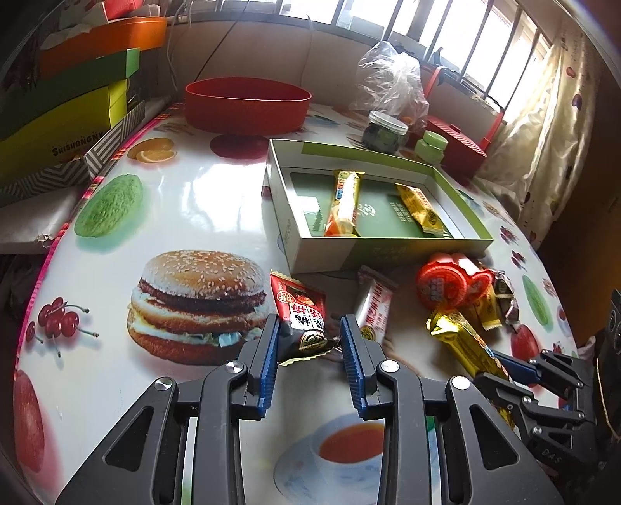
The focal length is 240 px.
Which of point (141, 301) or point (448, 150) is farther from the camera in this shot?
point (448, 150)

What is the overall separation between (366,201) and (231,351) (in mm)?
203

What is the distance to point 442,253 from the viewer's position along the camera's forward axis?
0.632 feet

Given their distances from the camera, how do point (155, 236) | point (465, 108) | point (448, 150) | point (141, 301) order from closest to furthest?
point (141, 301), point (155, 236), point (448, 150), point (465, 108)

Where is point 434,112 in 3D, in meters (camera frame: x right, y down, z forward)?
(0.380, -0.450, 0.544)

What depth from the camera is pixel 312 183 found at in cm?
24.8

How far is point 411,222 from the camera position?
25.1 cm

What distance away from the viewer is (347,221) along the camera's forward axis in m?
0.184

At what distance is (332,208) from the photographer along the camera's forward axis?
20.3 cm

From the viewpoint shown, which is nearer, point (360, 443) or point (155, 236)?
point (360, 443)

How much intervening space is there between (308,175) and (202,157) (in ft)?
0.416

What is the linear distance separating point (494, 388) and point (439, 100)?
742mm

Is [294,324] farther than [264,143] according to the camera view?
No

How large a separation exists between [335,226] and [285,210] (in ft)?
0.133

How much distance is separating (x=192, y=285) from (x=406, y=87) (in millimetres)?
502

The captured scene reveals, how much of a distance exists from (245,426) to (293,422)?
0.087 ft

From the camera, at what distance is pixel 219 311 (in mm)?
142

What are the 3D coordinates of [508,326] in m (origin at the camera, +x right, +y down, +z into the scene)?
(0.228, 0.075, 0.195)

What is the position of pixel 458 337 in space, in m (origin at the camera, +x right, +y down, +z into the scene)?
(0.110, 0.056, 0.144)

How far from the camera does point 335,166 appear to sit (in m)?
0.270

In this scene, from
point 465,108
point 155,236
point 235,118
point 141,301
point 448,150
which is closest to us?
point 141,301

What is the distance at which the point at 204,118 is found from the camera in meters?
0.269

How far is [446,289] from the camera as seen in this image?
0.166 meters
